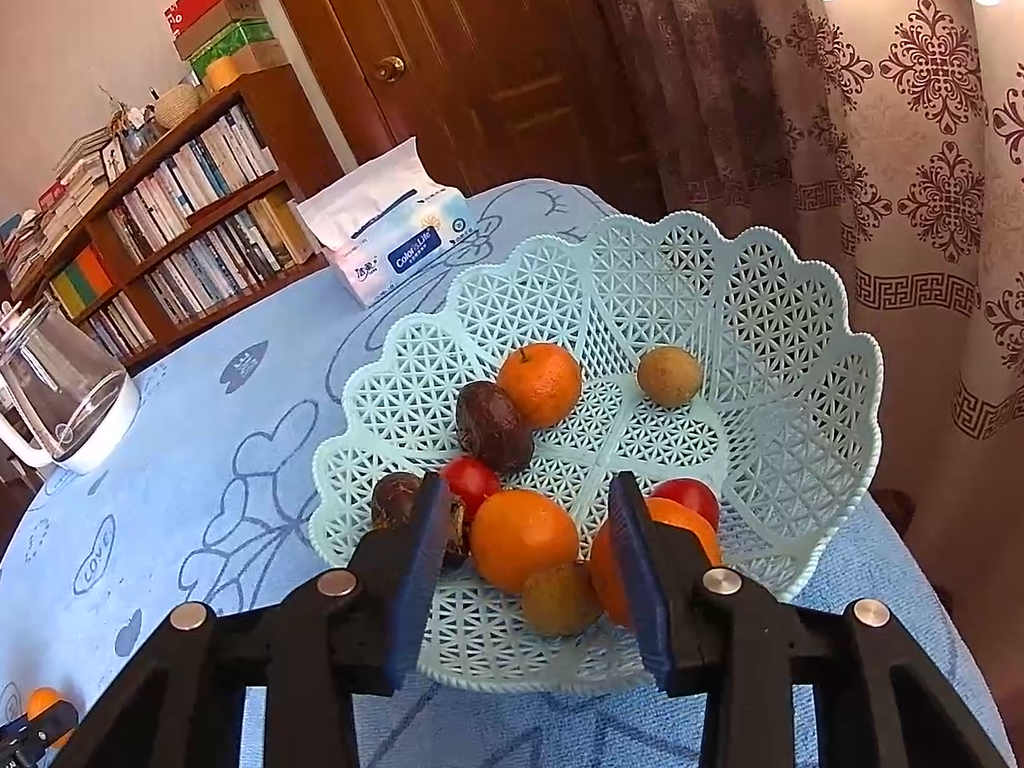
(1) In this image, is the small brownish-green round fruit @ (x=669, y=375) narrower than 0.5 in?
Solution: nope
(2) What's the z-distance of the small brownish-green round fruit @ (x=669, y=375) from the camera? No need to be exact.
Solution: 0.21 m
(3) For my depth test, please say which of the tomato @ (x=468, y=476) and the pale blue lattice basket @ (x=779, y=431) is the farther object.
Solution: the tomato
